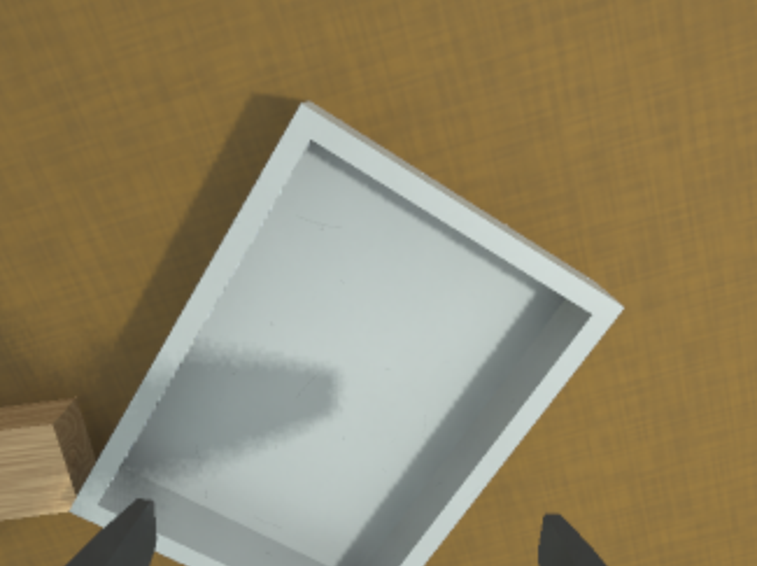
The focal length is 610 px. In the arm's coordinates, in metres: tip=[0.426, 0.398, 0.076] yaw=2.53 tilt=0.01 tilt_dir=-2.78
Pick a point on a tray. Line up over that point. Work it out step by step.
Tray: at (343, 380)
Going straight down, the gripper lands at: (356, 372)
Offset right in the image ≈ -0.003 m
Offset up in the image ≈ -0.002 m
Image right, in the arm's axes = (cos(yaw), sin(yaw)) = (cos(2.53), sin(2.53)) = (-0.819, 0.574)
Image up, in the arm's axes = (-sin(yaw), cos(yaw)) = (-0.574, -0.819)
Move = offset right · image right + offset up · image up = -0.003 · (-0.819, 0.574) + (-0.002) · (-0.574, -0.819) = (0.004, 0.000) m
Goal = tip + move = (0.426, 0.398) + (0.004, 0.000) = (0.430, 0.398) m
Length of the move = √(0.004² + 0.000²) = 0.004 m
Lined up to begin with (within 0.02 m)? 0.004 < 0.02, so yes
